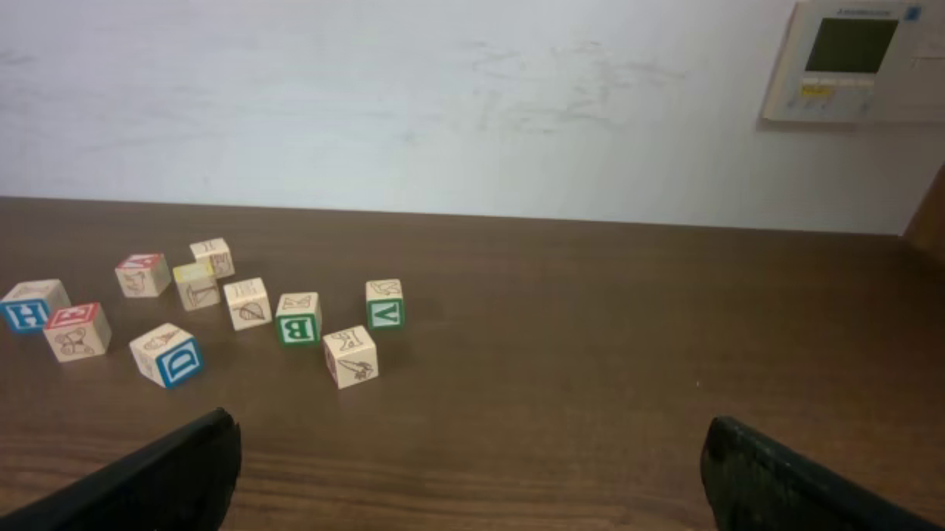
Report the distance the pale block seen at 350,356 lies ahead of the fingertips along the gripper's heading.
20.7 cm in the pointing direction.
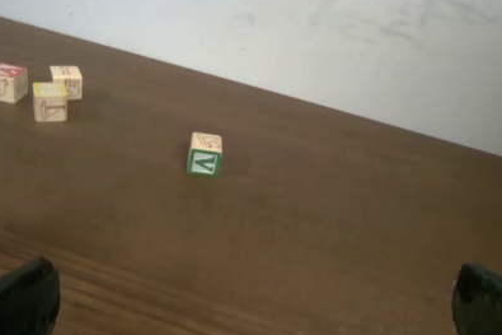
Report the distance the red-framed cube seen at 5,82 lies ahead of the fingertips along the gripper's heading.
33.6 cm in the pointing direction.
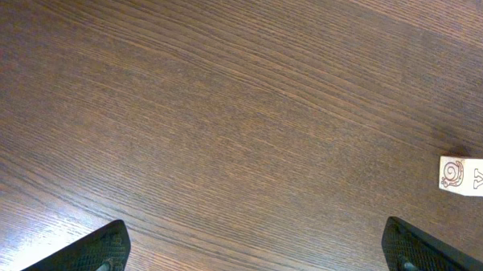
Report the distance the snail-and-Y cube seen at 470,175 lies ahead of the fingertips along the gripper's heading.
10.6 cm in the pointing direction.
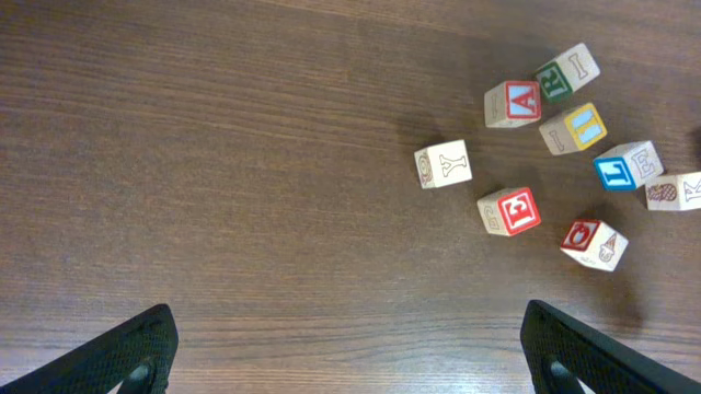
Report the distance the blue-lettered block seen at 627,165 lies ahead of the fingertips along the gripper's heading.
19.9 cm in the pointing direction.
